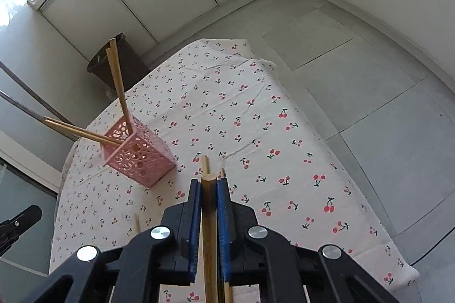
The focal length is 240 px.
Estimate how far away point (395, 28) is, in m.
0.483
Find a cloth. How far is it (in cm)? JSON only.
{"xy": [216, 101], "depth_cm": 42.4}
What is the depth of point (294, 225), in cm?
23.5
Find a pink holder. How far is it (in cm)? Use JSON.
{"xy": [143, 157], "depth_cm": 35.3}
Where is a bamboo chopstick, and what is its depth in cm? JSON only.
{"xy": [112, 53], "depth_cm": 28.8}
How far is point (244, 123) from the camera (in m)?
0.363
